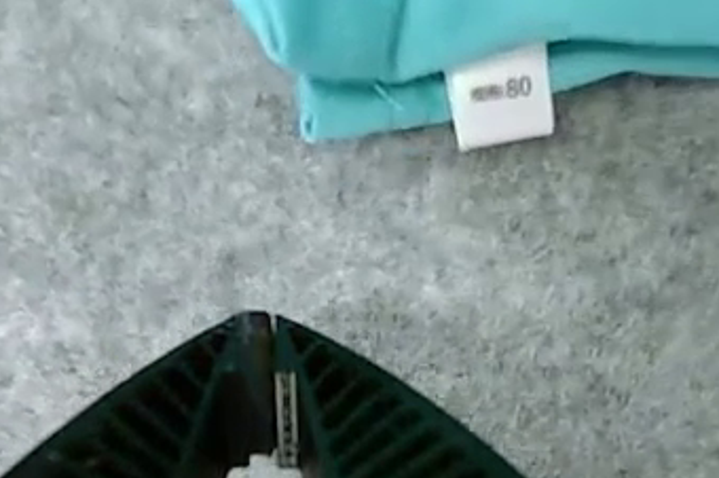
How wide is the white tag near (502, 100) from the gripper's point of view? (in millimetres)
15 mm.
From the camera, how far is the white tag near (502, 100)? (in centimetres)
14.1 cm.
